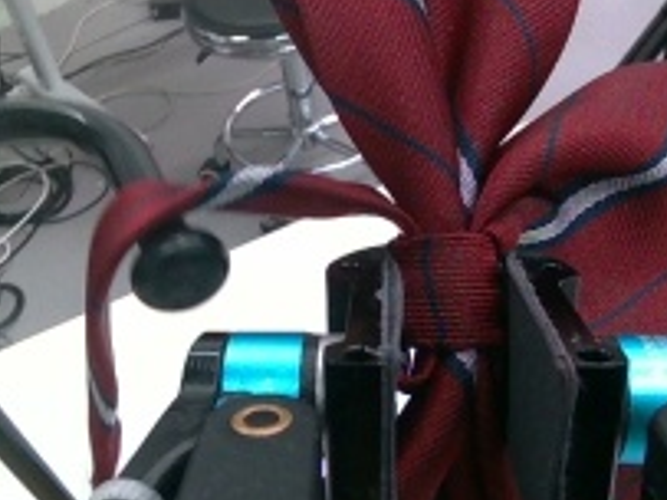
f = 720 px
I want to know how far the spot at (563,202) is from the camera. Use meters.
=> 0.099 meters.
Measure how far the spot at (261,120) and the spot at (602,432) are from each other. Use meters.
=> About 1.595 meters.
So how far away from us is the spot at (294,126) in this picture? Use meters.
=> About 1.395 meters from the camera.
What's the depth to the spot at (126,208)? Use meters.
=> Roughly 0.099 meters from the viewpoint.
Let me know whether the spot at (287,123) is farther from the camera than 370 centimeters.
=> No.
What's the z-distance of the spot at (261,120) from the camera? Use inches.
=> 64.0 inches, roughly.
